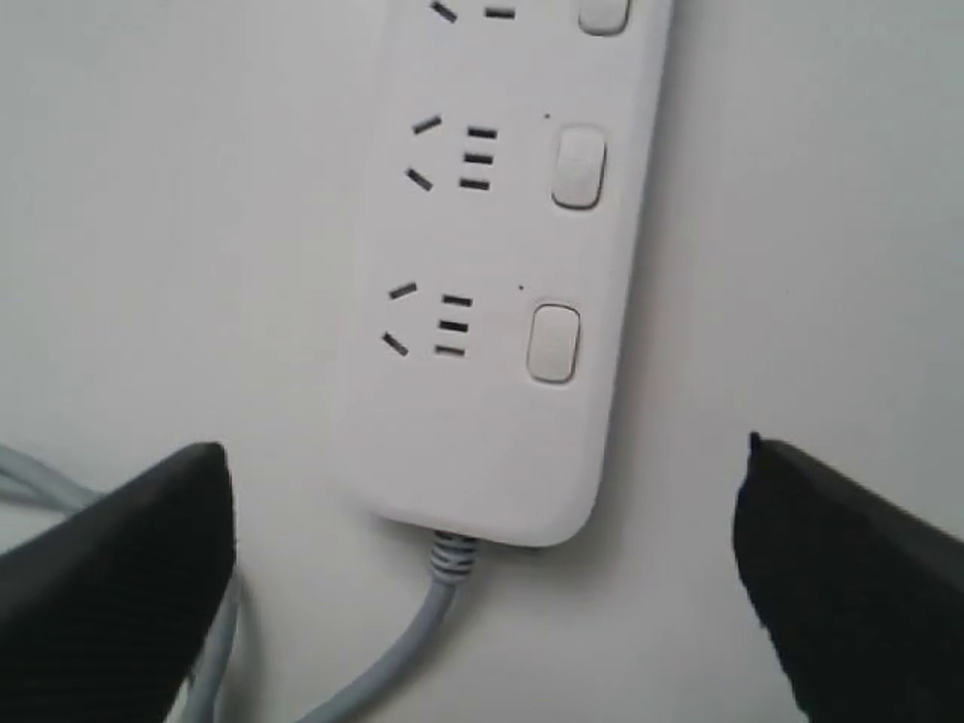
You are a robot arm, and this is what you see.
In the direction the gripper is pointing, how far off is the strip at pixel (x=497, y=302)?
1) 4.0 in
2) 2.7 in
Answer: 2
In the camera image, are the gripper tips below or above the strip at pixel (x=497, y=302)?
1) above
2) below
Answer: 2
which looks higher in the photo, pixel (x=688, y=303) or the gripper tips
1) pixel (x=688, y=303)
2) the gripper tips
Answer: 1
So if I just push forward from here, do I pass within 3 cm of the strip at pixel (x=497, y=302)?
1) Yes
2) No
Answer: 1
